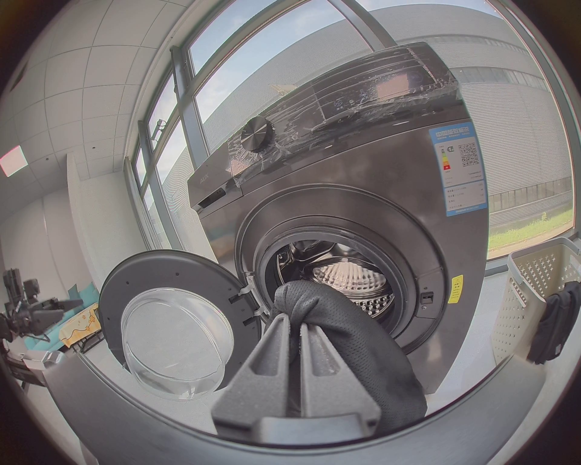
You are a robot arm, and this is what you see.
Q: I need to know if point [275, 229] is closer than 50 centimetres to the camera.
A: yes
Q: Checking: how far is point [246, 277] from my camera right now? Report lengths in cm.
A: 39.8 centimetres
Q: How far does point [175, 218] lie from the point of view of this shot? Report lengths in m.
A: 1.988 metres
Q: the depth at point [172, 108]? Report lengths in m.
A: 1.257 metres
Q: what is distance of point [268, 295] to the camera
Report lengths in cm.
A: 38.1 centimetres
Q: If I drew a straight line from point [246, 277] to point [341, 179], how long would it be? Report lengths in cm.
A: 33.0 centimetres
